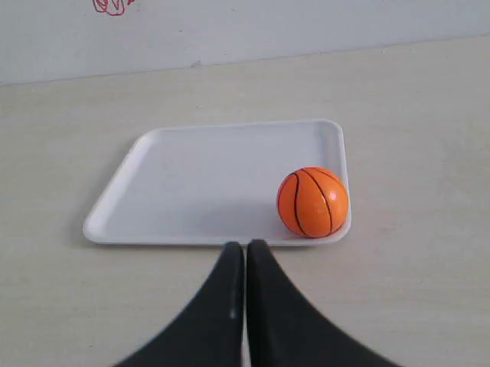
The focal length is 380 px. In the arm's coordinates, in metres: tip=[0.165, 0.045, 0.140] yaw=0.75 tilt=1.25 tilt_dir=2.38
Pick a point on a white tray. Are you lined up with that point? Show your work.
White tray: pixel (199, 183)
Spot straight below the gripper: below the picture
Error right in the picture ≈ -0.077 m
Error up in the picture ≈ 0.244 m
Picture right, in the arm's axes = (cos(yaw), sin(yaw)) = (cos(0.75), sin(0.75)) = (0.732, 0.682)
Picture up, in the arm's axes = (-sin(yaw), cos(yaw)) = (-0.682, 0.732)
Move = error right · picture right + error up · picture up = -0.077 · (0.732, 0.682) + 0.244 · (-0.682, 0.732) = (-0.223, 0.126) m
New position = tip + move = (0.165, 0.045) + (-0.223, 0.126) = (-0.058, 0.171) m
Distance to move = √((-0.223)² + 0.126²) = 0.256 m
Lined up (within 0.02 m)? 0.256 ≥ 0.02, so no
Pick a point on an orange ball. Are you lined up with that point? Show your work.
Orange ball: pixel (314, 202)
Spot straight below the gripper: below the picture
Error right in the picture ≈ 0.037 m
Error up in the picture ≈ 0.142 m
Picture right, in the arm's axes = (cos(yaw), sin(yaw)) = (cos(0.75), sin(0.75)) = (0.732, 0.682)
Picture up, in the arm's axes = (-sin(yaw), cos(yaw)) = (-0.682, 0.732)
Move = error right · picture right + error up · picture up = 0.037 · (0.732, 0.682) + 0.142 · (-0.682, 0.732) = (-0.070, 0.129) m
New position = tip + move = (0.165, 0.045) + (-0.070, 0.129) = (0.095, 0.174) m
Distance to move = √((-0.070)² + 0.129²) = 0.147 m
Lined up (within 0.02 m)? 0.147 ≥ 0.02, so no
